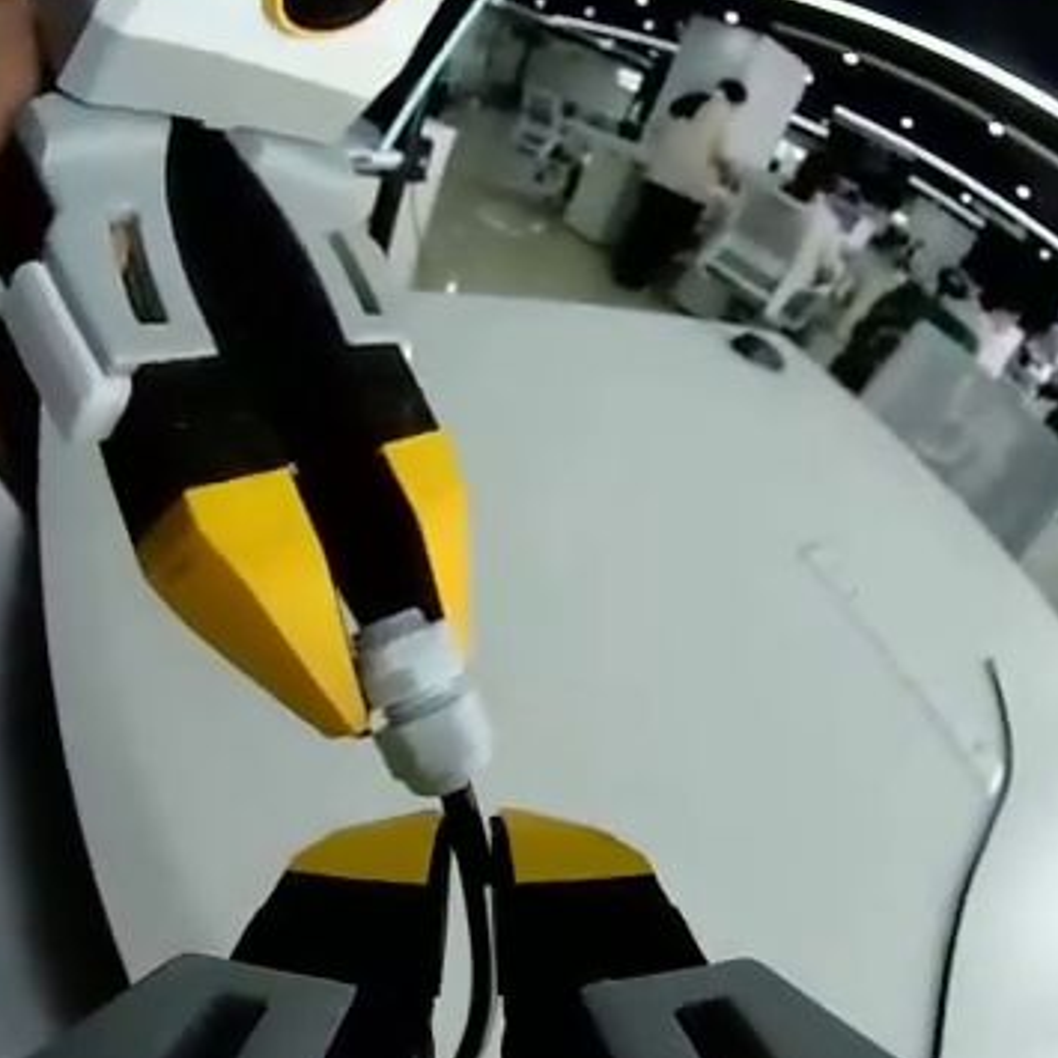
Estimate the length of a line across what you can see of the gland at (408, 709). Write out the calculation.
Real size ≈ 1.8 cm
Edge pixels: (374, 723), (471, 686)
Apparent size = √((471 − 374)² + (723 − 686)²) = 104 px
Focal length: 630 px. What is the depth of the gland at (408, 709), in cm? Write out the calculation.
Distance = focal length × real size ÷ apparent size = 630 × 1.8 ÷ 104 = 10.9 cm
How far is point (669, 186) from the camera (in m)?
2.95
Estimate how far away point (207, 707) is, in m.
0.27
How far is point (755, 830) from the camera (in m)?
0.29
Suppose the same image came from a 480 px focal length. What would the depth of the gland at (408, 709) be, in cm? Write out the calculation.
Distance = focal length × real size ÷ apparent size = 480 × 1.8 ÷ 104 = 8.3 cm
